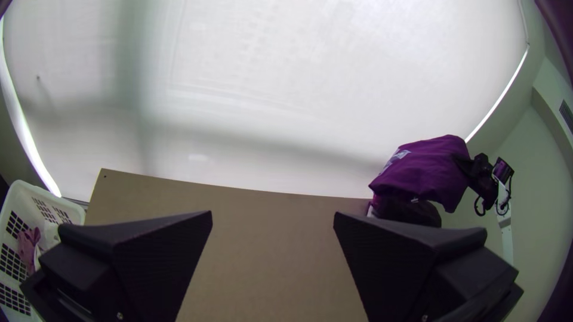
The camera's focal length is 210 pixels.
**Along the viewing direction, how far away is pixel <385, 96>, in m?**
Around 0.498 m.

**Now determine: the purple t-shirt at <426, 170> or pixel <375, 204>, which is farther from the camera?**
Pixel <375, 204>.

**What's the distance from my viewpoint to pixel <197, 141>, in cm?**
Around 52.4 cm.

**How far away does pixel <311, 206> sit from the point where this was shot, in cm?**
Around 64.7 cm.

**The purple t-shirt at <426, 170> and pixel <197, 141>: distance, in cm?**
Around 58.4 cm.

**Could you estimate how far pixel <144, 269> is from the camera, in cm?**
Around 5.0 cm.

